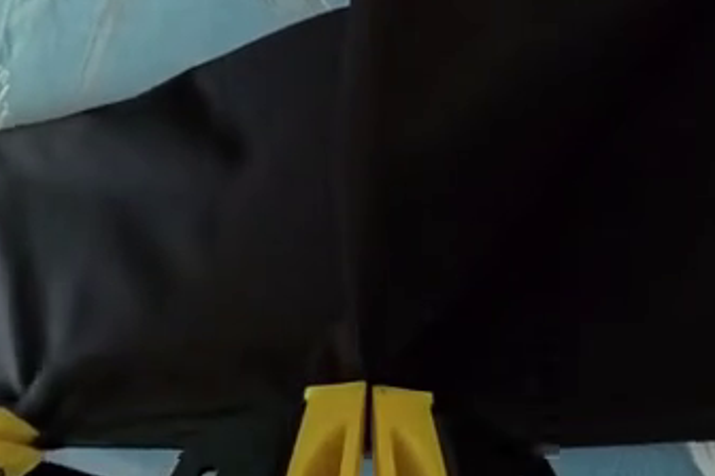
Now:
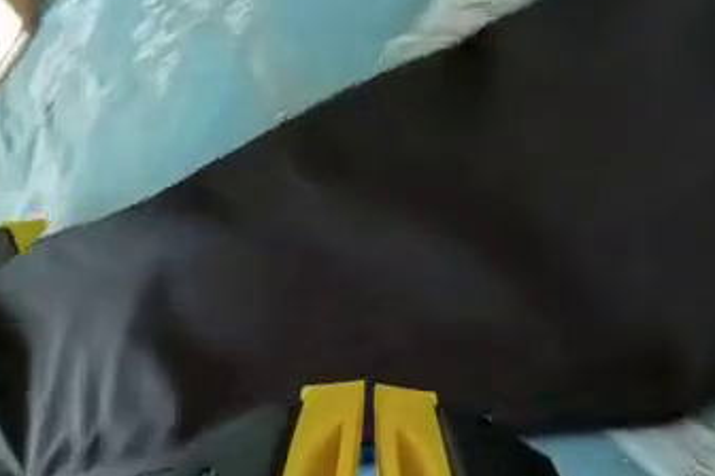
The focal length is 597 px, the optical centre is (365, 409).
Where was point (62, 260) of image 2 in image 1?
[1, 166]
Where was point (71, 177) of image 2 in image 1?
[8, 65]
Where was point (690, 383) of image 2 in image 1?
out of view
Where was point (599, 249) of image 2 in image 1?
[705, 263]
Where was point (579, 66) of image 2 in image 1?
[703, 57]
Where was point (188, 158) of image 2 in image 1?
[170, 59]
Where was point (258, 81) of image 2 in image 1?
out of view
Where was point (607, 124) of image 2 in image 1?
out of view
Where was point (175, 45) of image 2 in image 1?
out of view
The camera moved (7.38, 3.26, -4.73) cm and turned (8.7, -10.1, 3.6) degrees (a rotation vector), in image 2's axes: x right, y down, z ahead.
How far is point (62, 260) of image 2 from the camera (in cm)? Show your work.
In image 1: (1, 166)
Lens distortion: too large to triangulate
Depth ≈ 61.5 cm
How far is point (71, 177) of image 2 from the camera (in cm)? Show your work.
In image 1: (8, 65)
Lens distortion: too large to triangulate
Depth ≈ 71.6 cm
